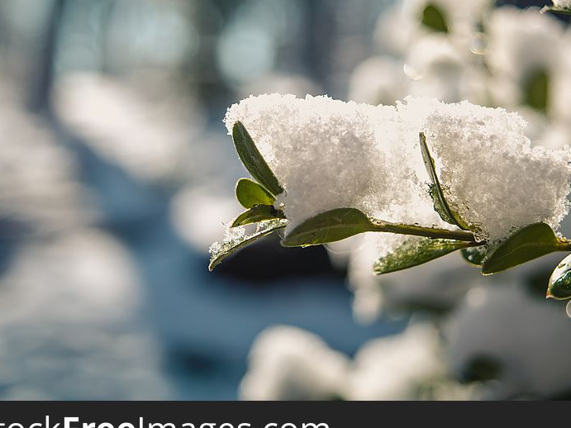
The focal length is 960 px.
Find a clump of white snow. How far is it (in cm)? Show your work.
Location: (393, 161)
Opposite edges: (227, 126), (567, 183)
Size in pixels = √((567 − 227)² + (183 − 126)²) = 345 px
Actual size ≈ 7.0 cm
Distance from the camera = focal length × actual size ÷ size in pixels = 960 × 7.0 ÷ 345 = 19.5 cm
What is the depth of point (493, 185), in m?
0.194
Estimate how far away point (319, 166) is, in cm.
19.0
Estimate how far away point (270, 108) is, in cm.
19.9
